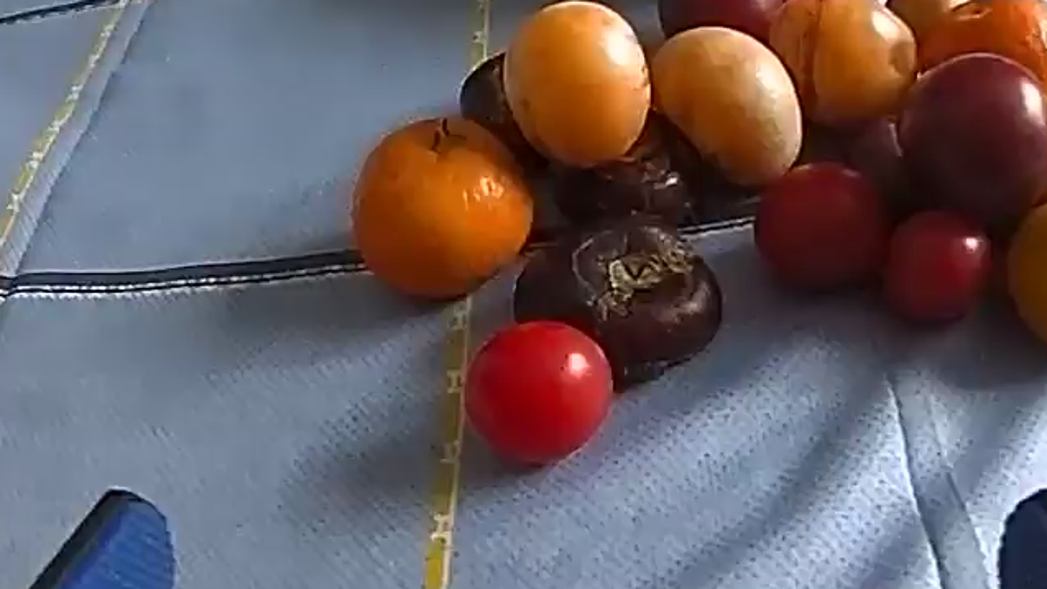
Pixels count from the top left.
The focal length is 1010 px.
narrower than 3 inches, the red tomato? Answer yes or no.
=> yes
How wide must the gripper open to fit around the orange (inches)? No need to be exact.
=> 2 inches
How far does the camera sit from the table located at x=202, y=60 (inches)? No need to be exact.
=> 14 inches
